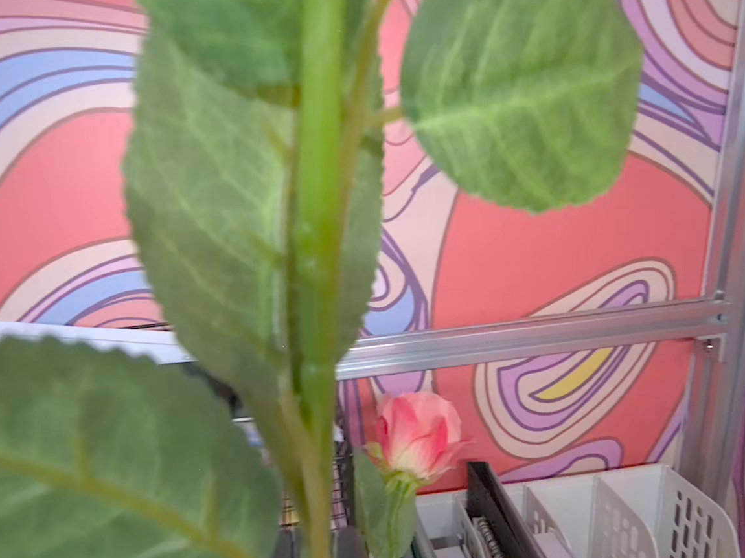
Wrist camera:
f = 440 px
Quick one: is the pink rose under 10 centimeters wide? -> Yes
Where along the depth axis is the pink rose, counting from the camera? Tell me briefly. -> I'd say 31.4 centimeters.
